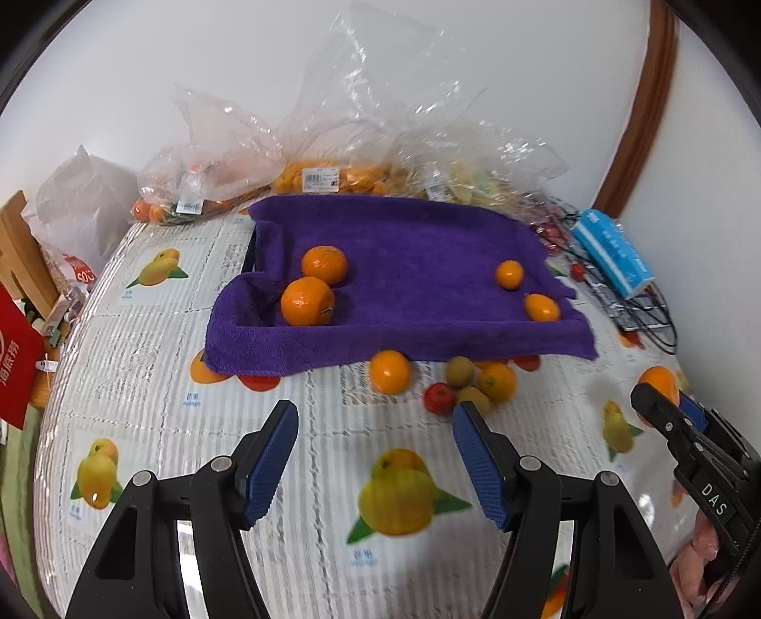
grip width for the small red apple-like fruit @ (440,398) (mm):
24
the purple towel observed depth (mm):
286
